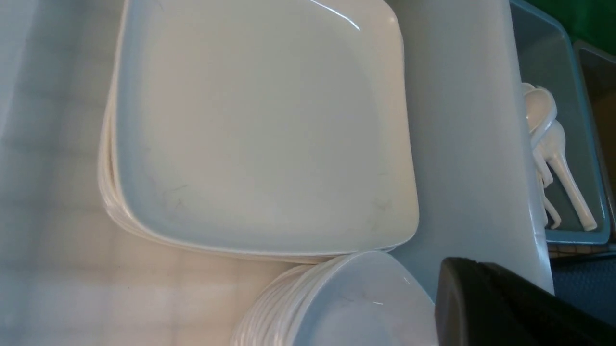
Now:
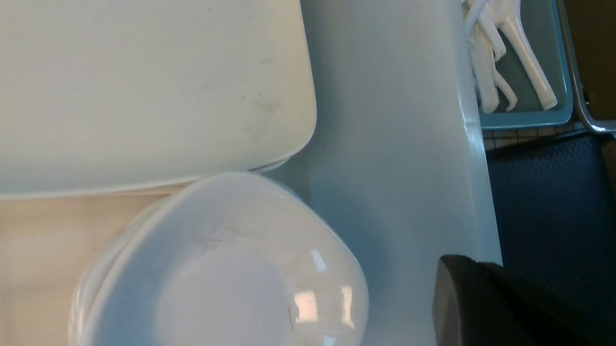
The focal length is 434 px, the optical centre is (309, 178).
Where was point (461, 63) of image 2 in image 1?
[530, 191]
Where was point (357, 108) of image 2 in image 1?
[441, 214]
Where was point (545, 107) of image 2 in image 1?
[587, 229]
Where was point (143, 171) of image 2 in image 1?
[301, 244]
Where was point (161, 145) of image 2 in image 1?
[313, 227]
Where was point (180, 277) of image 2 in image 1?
[326, 324]
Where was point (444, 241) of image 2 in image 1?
hidden
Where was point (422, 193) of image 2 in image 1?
hidden
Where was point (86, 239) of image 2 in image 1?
[233, 291]
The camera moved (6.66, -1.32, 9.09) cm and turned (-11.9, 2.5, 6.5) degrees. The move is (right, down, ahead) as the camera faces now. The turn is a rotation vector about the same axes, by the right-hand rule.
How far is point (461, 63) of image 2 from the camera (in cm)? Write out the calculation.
Same point in image 1: (530, 191)
Lens distortion: small
Without the rotation = (530, 191) rotated by (11.9, -2.5, -6.5) degrees = (506, 77)
Disparity in x = 506 - 461 = 45 px
Pixels from centre = 506 - 309 = 197 px
Depth = (focal length * move right - pixels from centre * move ahead) / disparity = (434 * 6.66 - 197 * 9.09) / 45 = (2890.44 - 1790.73) / 45 = 1099.71 / 45 = 24.4 cm
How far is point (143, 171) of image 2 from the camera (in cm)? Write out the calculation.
Same point in image 1: (301, 244)
Lens distortion: small
Without the rotation = (301, 244) rotated by (11.9, -2.5, -6.5) degrees = (285, 155)
Disparity in x = 285 - 143 = 142 px
Pixels from centre = 285 - 309 = -24 px
Depth = (focal length * move right - pixels from centre * move ahead) / disparity = (434 * 6.66 - (-24) * 9.09) / 142 = (2890.44 - (-218.16)) / 142 = 3108.6 / 142 = 21.9 cm
